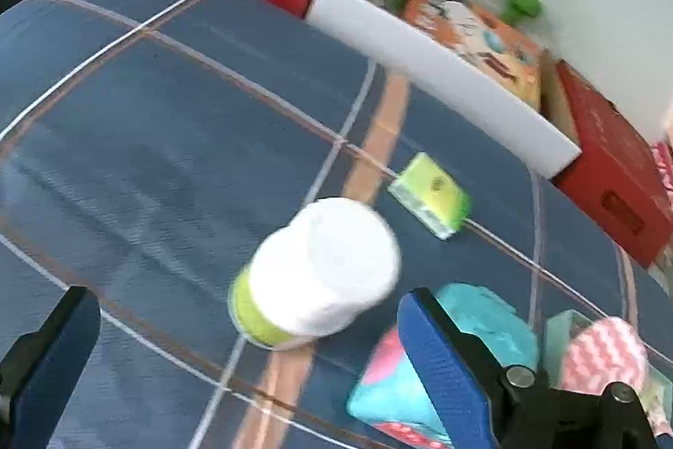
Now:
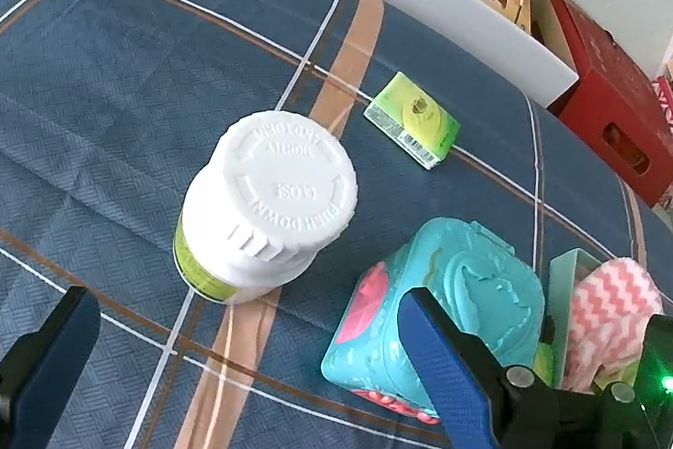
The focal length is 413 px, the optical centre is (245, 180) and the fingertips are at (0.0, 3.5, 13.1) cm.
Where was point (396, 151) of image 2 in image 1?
[416, 223]
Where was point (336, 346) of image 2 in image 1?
[362, 387]
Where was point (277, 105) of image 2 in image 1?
[317, 178]
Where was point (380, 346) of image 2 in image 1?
[401, 385]
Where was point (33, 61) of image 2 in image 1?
[100, 120]
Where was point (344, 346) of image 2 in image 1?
[370, 388]
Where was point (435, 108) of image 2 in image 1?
[451, 185]
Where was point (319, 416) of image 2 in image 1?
[345, 447]
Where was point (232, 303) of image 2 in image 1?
[279, 349]
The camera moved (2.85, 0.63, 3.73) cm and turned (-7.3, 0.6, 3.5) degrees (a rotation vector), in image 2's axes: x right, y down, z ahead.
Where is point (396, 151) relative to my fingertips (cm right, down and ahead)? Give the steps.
Same point in image 1: (416, 223)
Lens distortion: too large to triangulate
Depth by eye: about 27.8 cm
Right of the camera: about 10.7 cm
Down from the camera: about -2.1 cm
From the fingertips = (right, down, depth) - fingertips = (10.7, -2.1, 27.8) - (0.0, 3.5, 13.1) = (10.7, -5.6, 14.7) cm
Between the fingers? no
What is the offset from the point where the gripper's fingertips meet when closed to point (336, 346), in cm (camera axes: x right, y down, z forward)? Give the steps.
Same point in image 1: (362, 387)
Lens distortion: too large to triangulate
Depth by eye: about 19.3 cm
Right of the camera: about 4.6 cm
Down from the camera: about 8.3 cm
From the fingertips = (right, down, depth) - fingertips = (4.6, 8.3, 19.3) - (0.0, 3.5, 13.1) = (4.6, 4.8, 6.2) cm
Between the fingers? no
